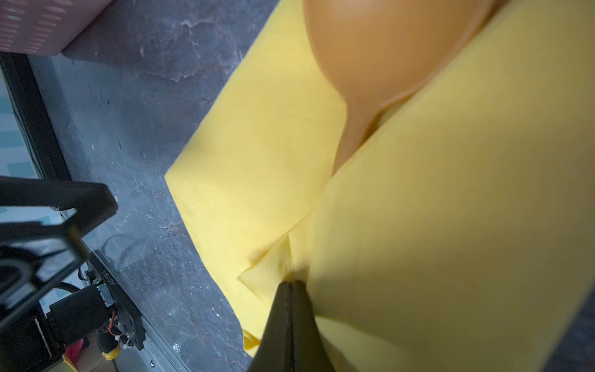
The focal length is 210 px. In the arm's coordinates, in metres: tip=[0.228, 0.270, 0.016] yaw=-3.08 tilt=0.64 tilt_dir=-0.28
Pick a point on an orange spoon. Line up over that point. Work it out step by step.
Orange spoon: pixel (360, 27)
Going straight down, the gripper lands at: (293, 292)
Gap right in the picture ≈ 0.025 m
Gap up in the picture ≈ 0.095 m
Picture right, in the arm's axes = (cos(yaw), sin(yaw)) = (cos(-3.08), sin(-3.08)) = (-0.998, -0.062)
Picture up, in the arm's axes = (-sin(yaw), cos(yaw)) = (0.062, -0.998)
Move = gap right * picture right + gap up * picture up = 0.025 * (-0.998, -0.062) + 0.095 * (0.062, -0.998) = (-0.019, -0.096) m
New position = tip + move = (0.228, 0.270) + (-0.019, -0.096) = (0.209, 0.174) m
Length of the move = sqrt((-0.019)^2 + (-0.096)^2) = 0.098 m
Lined up before moving (within 0.02 m)? 0.098 >= 0.02, so no
